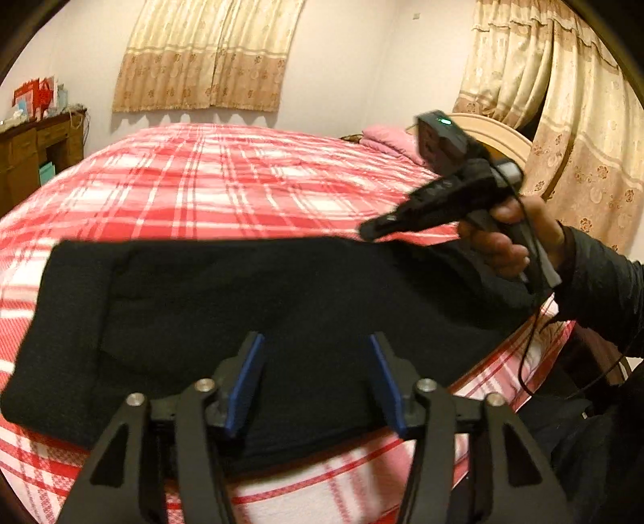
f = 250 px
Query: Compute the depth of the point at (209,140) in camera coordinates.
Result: about 23.7in
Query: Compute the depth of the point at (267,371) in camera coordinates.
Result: about 4.4in
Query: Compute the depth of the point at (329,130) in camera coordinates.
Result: about 84.4in
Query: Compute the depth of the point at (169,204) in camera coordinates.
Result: about 9.2in
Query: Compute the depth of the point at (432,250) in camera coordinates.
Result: about 10.6in
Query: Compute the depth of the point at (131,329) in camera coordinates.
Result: about 3.9in
